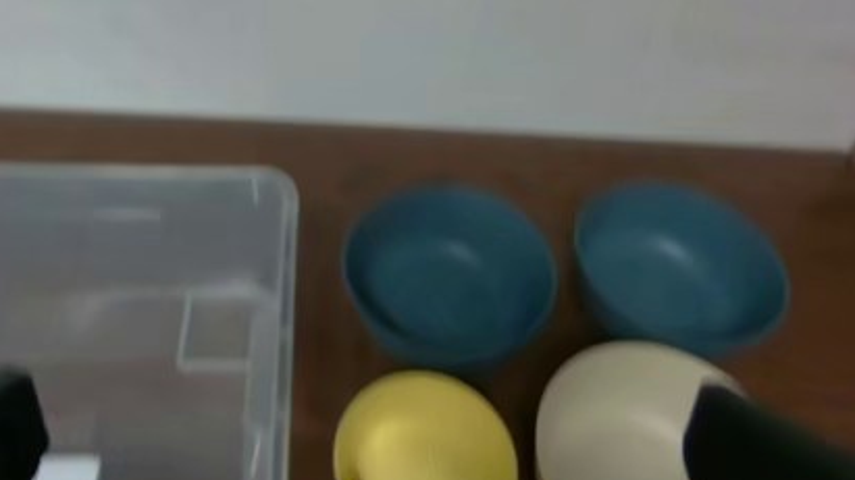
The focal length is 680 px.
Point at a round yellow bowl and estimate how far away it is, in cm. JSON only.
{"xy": [423, 449], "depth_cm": 48.9}
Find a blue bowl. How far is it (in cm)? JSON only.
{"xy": [685, 281], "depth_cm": 61.0}
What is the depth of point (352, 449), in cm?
47.4
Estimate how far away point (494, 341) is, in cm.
55.6
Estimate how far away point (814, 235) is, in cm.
66.0
